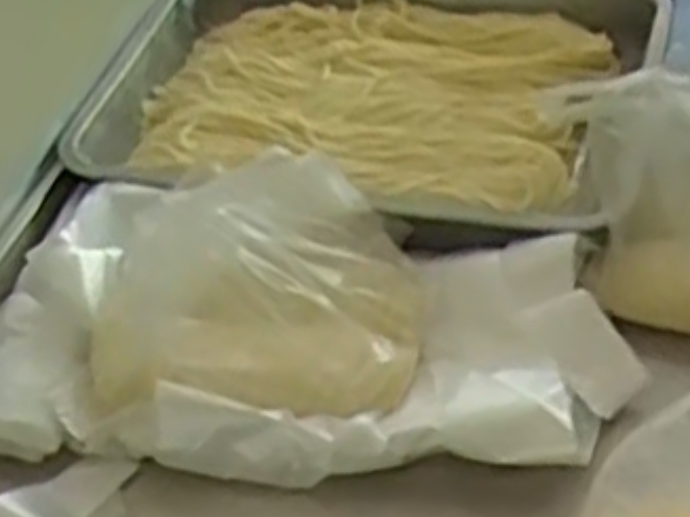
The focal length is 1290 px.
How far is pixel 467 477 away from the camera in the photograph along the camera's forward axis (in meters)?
0.718

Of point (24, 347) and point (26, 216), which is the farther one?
point (26, 216)

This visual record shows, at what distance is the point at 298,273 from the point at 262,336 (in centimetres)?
4.1

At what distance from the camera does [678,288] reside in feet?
2.551

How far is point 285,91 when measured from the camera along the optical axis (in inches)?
36.11

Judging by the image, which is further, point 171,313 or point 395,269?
point 395,269

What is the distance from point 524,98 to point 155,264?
0.309 metres

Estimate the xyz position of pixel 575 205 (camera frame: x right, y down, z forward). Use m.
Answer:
(0.143, -0.033, 0.799)

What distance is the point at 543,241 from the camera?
75.7 cm

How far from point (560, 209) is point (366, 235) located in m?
0.123

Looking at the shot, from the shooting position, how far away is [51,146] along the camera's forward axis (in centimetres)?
85.6

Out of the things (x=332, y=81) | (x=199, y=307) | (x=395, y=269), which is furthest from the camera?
(x=332, y=81)

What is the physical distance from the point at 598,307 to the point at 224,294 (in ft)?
0.716

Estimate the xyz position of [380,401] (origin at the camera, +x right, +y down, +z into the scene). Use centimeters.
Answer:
(2.0, 8.2, 73.3)

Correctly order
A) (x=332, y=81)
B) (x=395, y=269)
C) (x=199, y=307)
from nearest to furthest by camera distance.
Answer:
(x=199, y=307) < (x=395, y=269) < (x=332, y=81)

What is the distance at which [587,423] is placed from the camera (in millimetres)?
733

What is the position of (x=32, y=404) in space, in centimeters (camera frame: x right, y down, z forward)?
(-17.9, 8.4, 75.0)

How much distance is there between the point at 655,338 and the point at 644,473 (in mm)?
308

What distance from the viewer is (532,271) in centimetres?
75.8

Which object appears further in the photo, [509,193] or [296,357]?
[509,193]

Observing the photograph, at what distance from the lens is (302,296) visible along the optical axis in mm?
711

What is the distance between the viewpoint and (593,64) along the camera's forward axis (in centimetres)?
92.9

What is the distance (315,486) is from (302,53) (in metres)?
0.360
